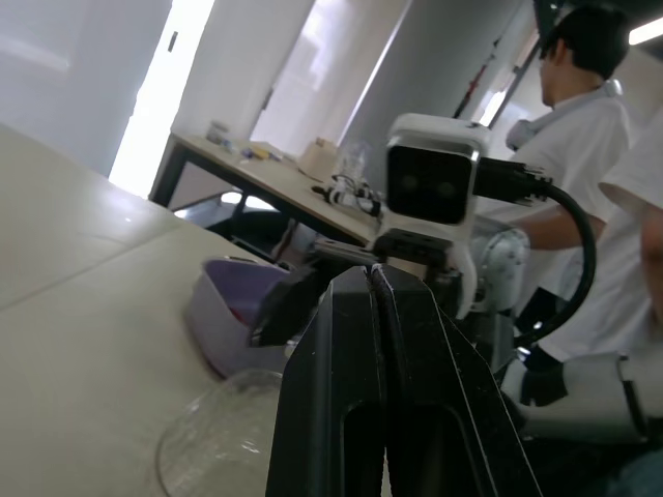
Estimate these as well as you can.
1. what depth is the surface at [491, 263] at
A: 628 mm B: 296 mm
B
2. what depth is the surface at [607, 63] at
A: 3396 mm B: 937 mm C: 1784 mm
B
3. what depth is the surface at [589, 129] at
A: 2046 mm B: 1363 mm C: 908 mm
C
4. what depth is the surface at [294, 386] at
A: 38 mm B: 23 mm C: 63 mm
C
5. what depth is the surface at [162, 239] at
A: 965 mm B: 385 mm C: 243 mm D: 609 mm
D
